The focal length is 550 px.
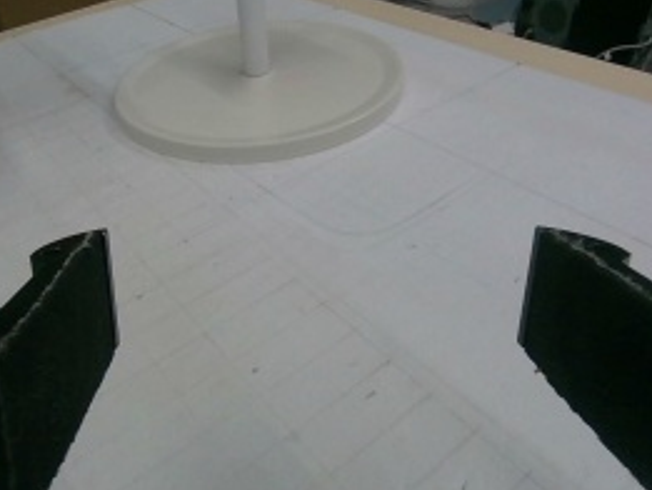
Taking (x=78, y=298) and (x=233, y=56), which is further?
(x=233, y=56)

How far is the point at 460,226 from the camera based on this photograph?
0.27 meters

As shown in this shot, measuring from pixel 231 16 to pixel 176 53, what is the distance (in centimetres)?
12.3

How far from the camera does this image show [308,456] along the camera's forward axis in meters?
0.18

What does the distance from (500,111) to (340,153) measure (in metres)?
0.11

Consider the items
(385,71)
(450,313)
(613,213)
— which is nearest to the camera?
(450,313)

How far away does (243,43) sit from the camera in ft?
1.23

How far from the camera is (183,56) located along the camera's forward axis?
422 millimetres

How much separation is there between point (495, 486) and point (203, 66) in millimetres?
343

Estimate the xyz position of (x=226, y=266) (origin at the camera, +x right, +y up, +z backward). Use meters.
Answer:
(-0.047, -0.010, -0.252)

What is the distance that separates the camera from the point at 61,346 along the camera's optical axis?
0.07m

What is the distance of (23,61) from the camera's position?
1.513ft

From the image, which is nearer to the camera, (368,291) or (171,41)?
(368,291)

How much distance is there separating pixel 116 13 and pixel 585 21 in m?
1.41

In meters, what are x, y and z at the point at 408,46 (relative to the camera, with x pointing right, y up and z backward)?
(0.065, 0.160, -0.444)

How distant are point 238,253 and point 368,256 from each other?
0.06 meters

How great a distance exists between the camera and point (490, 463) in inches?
7.11

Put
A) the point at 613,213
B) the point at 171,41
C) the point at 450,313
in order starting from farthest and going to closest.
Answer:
the point at 171,41
the point at 613,213
the point at 450,313

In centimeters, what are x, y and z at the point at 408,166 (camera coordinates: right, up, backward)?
(4.5, 4.4, -31.3)

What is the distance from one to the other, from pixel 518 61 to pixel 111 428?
0.38 m

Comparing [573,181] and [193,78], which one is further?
[193,78]

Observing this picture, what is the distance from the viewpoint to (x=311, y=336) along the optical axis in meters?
0.22

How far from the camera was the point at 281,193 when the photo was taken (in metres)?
0.29
